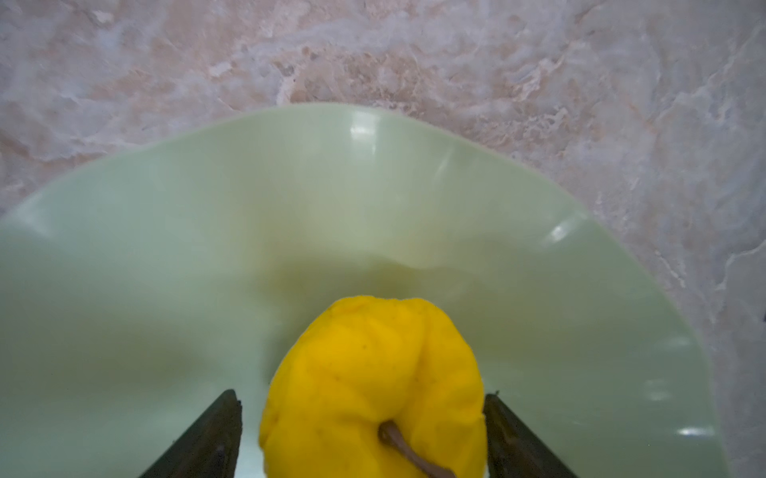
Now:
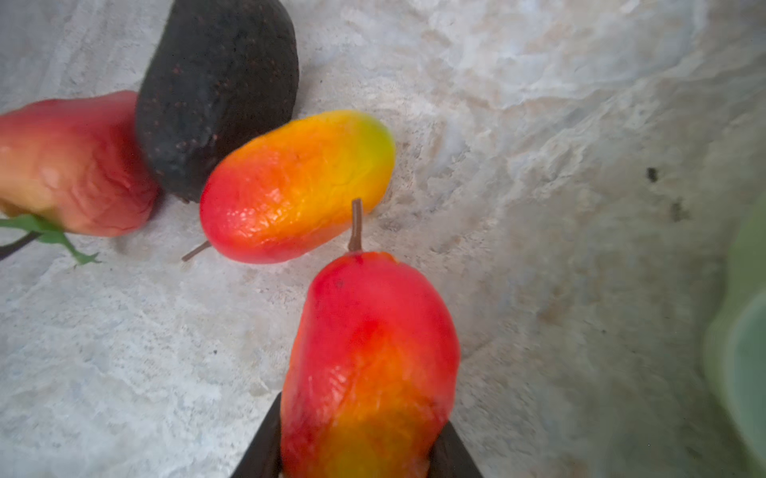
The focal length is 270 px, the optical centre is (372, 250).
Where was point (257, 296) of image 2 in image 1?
out of view
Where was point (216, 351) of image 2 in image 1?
out of view
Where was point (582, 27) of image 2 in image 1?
[163, 81]
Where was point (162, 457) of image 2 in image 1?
out of view
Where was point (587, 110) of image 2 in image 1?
[145, 176]
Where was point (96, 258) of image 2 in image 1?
out of view
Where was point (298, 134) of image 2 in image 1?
out of view
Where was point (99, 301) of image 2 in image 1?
out of view
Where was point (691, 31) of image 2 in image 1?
[269, 110]
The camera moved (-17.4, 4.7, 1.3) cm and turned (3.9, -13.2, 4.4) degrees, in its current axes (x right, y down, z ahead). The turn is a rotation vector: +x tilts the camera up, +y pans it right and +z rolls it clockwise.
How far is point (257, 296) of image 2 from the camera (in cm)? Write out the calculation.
In image 1: out of view, so can't triangulate
Estimated depth ≈ 12.8 cm
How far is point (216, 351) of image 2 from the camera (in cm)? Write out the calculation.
In image 1: out of view, so can't triangulate
Estimated depth ≈ 12.6 cm
